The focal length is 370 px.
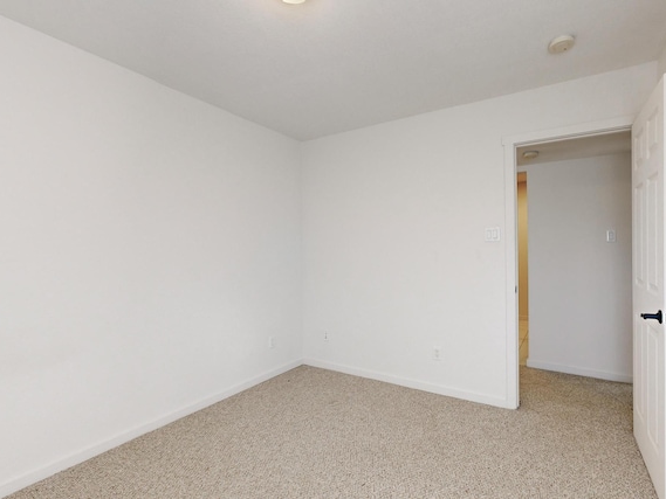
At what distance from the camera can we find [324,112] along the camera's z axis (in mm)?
3324

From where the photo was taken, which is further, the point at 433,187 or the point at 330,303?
the point at 330,303

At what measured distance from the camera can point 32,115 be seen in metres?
2.10

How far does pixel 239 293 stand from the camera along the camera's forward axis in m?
3.40

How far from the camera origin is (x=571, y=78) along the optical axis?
106 inches

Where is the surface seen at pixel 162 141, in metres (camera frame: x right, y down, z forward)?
(-1.28, -0.81, 2.77)

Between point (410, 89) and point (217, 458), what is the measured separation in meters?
2.91

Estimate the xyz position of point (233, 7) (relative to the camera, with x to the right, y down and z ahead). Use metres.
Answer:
(-0.51, -1.24, 1.89)

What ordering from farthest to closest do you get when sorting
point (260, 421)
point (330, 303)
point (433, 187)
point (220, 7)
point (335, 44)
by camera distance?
point (330, 303), point (433, 187), point (260, 421), point (335, 44), point (220, 7)

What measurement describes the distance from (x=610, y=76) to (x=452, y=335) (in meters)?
2.27

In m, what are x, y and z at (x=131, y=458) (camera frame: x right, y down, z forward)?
(-1.24, 1.30, 2.28)

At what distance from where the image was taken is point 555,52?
2.31 m

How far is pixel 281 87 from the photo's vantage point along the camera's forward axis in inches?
111

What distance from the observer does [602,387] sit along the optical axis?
342cm

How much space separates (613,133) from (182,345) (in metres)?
3.69

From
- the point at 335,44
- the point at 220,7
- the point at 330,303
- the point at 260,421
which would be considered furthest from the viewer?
the point at 330,303

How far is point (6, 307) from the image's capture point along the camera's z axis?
1.99 meters

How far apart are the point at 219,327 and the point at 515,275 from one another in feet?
8.23

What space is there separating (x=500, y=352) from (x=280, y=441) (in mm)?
1860

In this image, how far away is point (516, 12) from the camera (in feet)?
6.37

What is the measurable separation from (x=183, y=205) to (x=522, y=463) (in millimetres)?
2915

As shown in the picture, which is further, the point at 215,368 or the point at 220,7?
the point at 215,368

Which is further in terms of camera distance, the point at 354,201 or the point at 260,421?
the point at 354,201
